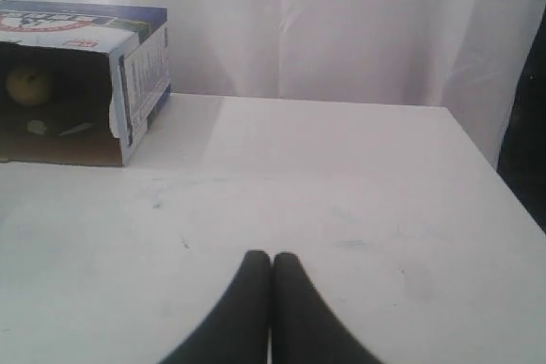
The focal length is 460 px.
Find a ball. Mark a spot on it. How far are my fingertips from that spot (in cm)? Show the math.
Where the fingertips would meet: at (269, 282), depth ≈ 12.0 cm
Ball: at (27, 85), depth ≈ 65.2 cm
Forward = object depth − fingertip depth = 65.2 − 12.0 = 53.2 cm
Right of the fingertips ≈ -33.9 cm
Down from the fingertips ≈ -13.5 cm
Total distance = √(forward² + right² + down²) = √(53.2² + (-33.9)² + (-13.5)²) = 64.5 cm
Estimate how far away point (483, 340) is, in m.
0.345
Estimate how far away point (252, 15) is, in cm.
77.5
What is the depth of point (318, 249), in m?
0.425
